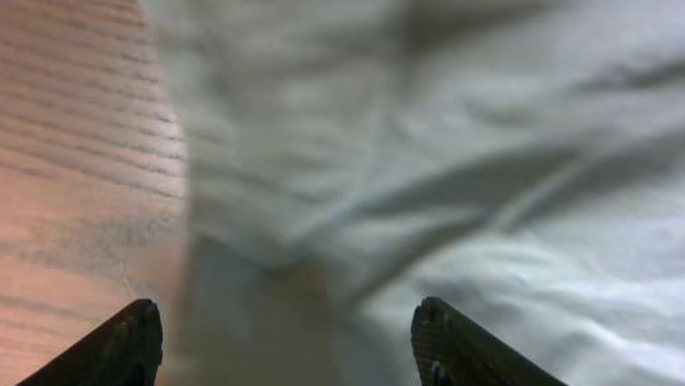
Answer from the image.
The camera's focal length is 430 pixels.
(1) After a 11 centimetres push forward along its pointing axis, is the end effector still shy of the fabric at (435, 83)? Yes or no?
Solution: no
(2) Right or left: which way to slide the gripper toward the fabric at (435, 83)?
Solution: Right!
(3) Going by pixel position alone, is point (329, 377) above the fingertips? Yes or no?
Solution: No
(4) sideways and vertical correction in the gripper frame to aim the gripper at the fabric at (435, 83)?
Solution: Right: 5.0 centimetres; up: 3.6 centimetres
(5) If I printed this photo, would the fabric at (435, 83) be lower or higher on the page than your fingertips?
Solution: Higher
